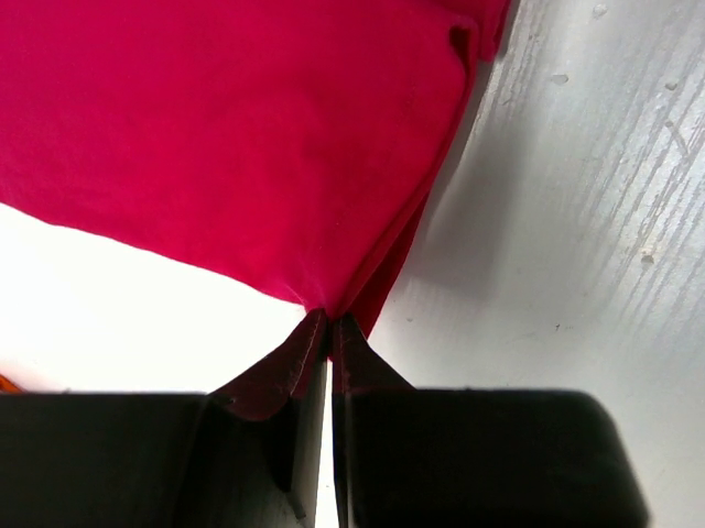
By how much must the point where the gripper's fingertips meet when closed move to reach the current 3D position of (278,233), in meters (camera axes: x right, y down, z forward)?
(-0.023, -0.032, 0.027)

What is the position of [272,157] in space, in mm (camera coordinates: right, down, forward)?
(-29, -43, 164)

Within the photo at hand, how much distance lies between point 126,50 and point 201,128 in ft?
0.138

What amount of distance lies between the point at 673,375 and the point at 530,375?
0.145 feet

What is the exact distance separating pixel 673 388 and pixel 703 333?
0.88 inches

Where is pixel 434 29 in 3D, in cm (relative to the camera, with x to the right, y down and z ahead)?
(2.5, -7.0, 12.3)

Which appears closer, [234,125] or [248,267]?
[234,125]

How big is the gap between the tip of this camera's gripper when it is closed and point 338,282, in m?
0.015

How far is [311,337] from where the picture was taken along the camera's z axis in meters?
0.114

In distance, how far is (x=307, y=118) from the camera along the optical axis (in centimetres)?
15.1

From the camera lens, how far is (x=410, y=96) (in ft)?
0.444

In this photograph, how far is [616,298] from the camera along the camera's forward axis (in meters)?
0.137

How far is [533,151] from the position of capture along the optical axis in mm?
130

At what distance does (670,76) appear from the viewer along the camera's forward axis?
110 millimetres

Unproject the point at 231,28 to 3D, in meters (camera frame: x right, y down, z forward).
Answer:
(-0.040, -0.084, 0.147)

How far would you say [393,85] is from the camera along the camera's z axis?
136 millimetres

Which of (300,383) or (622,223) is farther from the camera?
(622,223)

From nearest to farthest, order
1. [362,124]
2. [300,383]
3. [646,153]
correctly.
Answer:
[300,383] → [646,153] → [362,124]

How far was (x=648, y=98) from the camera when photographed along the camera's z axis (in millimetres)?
113

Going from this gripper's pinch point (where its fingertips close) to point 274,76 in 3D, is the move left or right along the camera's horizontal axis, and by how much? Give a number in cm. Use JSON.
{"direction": "left", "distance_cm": 2.0}

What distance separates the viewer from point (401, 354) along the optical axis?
0.183 meters

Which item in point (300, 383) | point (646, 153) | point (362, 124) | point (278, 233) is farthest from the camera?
point (278, 233)

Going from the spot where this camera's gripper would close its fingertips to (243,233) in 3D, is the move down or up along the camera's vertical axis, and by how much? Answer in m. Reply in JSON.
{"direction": "up", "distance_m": 0.033}

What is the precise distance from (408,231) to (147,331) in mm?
182

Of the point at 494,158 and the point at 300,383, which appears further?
the point at 494,158

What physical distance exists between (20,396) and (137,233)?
0.644 feet

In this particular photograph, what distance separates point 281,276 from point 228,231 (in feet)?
0.101
